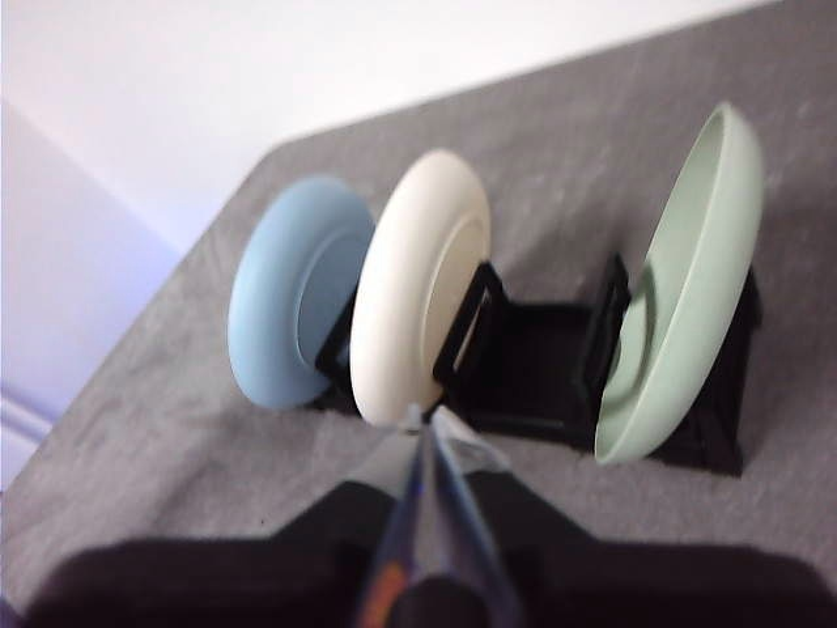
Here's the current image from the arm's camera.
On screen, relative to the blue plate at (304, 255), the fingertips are lower.
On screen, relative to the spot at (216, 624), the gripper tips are higher.
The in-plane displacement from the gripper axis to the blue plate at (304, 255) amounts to 0.091 m left and 0.045 m down.
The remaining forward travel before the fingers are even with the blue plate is 0.302 m.
